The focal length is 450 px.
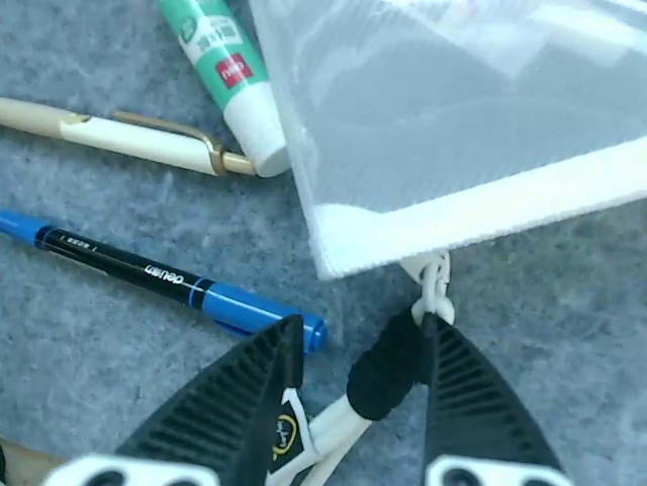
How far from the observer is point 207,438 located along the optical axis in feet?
0.275

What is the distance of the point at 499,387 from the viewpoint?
9.6 cm

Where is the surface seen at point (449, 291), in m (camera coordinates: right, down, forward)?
(0.034, 0.014, 0.135)

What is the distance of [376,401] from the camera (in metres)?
0.124

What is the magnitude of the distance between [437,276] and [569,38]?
0.071 m

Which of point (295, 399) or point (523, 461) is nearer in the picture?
point (523, 461)

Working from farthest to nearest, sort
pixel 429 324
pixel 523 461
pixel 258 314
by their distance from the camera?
pixel 258 314 → pixel 429 324 → pixel 523 461

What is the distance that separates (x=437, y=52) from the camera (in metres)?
0.129

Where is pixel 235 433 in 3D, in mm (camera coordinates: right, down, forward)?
(-19, 36, 86)

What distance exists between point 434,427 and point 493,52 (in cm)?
9.8

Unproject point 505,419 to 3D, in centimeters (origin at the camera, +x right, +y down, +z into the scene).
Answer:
(3.2, 3.3, 8.7)

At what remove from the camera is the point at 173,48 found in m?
0.160

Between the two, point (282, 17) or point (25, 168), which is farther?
point (25, 168)

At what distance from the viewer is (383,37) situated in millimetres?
134

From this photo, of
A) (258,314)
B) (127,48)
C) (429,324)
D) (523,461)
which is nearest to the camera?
(523,461)

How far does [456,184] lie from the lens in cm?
13.1

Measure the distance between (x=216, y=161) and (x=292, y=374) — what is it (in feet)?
0.236

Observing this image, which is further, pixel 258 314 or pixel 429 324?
pixel 258 314

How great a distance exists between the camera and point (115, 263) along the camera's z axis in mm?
159

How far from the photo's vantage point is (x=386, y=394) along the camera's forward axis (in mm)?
124

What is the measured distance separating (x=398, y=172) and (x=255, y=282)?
6.0 cm

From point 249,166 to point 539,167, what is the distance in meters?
0.086

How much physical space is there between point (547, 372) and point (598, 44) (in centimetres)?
8.9
